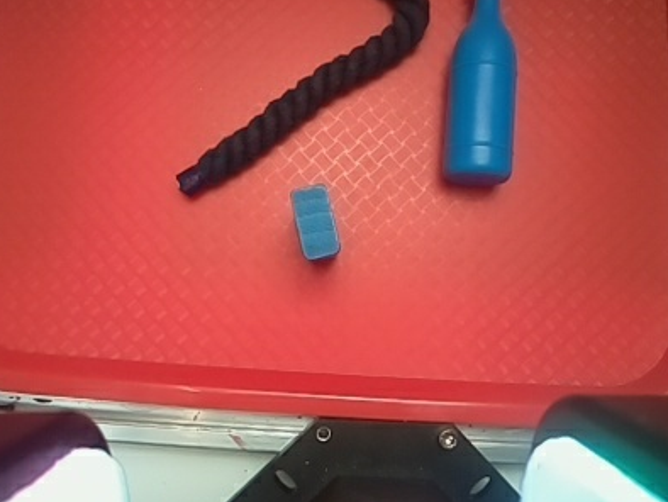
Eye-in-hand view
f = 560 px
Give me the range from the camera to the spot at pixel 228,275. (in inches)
11.4 in
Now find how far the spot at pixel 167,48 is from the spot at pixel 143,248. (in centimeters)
11.0 cm
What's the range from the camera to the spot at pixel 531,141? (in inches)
11.7 in
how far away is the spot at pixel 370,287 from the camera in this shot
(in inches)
11.4 in
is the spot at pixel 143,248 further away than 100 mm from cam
yes
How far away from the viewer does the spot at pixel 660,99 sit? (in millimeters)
302 mm
